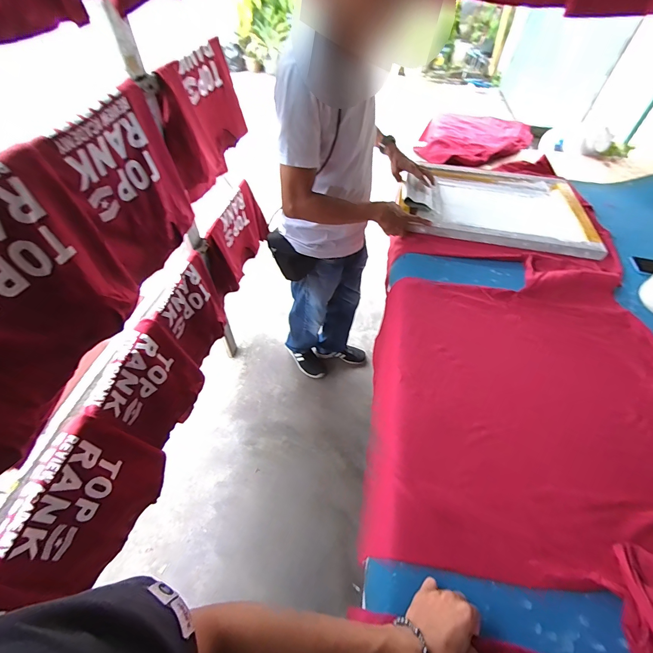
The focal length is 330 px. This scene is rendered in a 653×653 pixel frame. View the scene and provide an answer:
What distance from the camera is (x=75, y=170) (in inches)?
26.64

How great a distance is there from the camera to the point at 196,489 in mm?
1308

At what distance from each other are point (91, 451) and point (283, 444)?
0.798m

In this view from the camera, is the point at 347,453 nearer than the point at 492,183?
No

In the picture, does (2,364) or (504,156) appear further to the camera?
(504,156)

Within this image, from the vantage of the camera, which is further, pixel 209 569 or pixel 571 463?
pixel 209 569

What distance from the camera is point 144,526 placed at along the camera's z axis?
1202mm

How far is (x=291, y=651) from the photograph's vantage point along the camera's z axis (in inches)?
12.77

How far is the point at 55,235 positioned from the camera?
60.9 centimetres

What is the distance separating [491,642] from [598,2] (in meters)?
1.953

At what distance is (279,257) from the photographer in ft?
3.520

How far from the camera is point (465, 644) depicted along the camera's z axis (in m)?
0.374

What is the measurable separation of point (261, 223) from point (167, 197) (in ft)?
2.709

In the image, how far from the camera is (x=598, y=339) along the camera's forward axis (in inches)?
29.65

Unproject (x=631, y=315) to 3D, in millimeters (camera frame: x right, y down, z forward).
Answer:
(741, -26, 797)

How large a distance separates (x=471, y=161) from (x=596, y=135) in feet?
1.911

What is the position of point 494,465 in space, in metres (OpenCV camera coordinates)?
(0.292, 0.240, 0.569)

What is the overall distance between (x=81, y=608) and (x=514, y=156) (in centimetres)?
174.4

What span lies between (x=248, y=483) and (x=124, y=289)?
3.123 ft

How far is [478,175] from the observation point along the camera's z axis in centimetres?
125.8

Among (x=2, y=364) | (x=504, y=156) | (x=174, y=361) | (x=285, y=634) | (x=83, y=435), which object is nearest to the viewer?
(x=285, y=634)

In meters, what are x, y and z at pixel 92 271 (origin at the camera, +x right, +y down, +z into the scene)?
(-0.480, -0.113, 0.674)

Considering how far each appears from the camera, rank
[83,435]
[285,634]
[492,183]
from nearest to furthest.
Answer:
[285,634], [83,435], [492,183]
